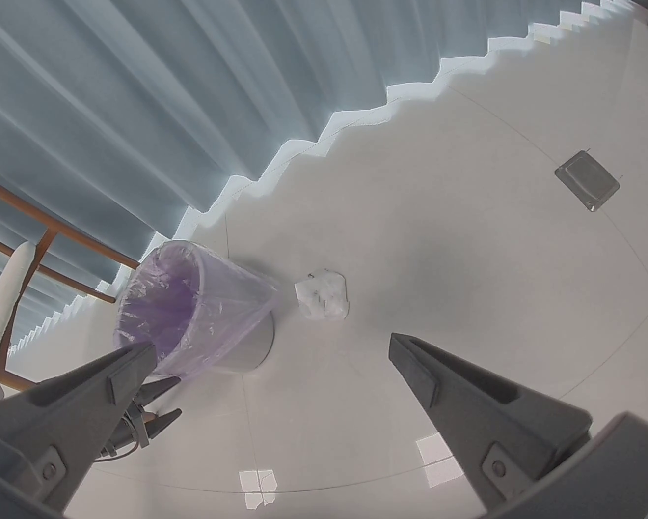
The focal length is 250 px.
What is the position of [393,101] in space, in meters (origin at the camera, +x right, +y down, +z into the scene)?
(0.229, -0.463, 0.682)

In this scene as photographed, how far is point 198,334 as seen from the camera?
1.007 feet

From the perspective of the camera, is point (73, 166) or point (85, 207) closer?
point (73, 166)

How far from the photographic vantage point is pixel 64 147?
410 mm

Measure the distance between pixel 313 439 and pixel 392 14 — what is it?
937 mm

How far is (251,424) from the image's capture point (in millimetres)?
451

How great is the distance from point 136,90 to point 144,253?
24.28 inches

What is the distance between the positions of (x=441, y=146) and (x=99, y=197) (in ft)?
3.372

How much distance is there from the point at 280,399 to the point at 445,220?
0.465m

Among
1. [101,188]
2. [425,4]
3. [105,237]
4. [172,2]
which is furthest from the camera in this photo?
[105,237]

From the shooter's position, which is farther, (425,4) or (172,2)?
(425,4)

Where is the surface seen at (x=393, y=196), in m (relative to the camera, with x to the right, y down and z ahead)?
(0.158, -0.137, 0.558)

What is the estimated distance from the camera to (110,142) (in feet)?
1.696

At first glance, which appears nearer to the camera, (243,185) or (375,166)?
(375,166)

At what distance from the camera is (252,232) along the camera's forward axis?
68.0 centimetres

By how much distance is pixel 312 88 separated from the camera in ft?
1.985

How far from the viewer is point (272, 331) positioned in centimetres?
52.0

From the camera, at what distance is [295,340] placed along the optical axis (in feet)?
1.647

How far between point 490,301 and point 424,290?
115 millimetres

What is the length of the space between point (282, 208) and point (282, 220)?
0.137 ft

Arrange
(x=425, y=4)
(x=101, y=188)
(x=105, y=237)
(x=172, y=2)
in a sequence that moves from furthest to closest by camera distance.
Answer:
1. (x=105, y=237)
2. (x=101, y=188)
3. (x=425, y=4)
4. (x=172, y=2)

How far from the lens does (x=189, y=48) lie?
0.399 meters

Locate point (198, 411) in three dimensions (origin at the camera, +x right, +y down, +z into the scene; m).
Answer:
(-0.269, 0.358, 0.500)
